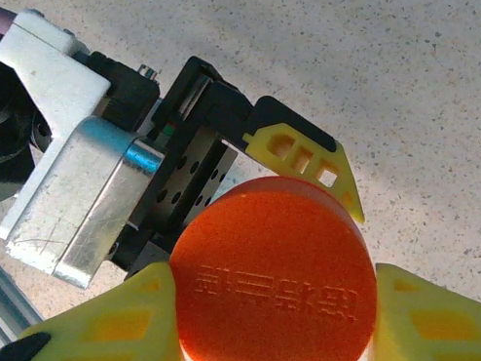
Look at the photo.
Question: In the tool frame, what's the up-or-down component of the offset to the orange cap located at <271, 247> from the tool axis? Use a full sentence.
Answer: To line the gripper up with the orange cap located at <271, 247> in its own frame, it must move 0.7in up.

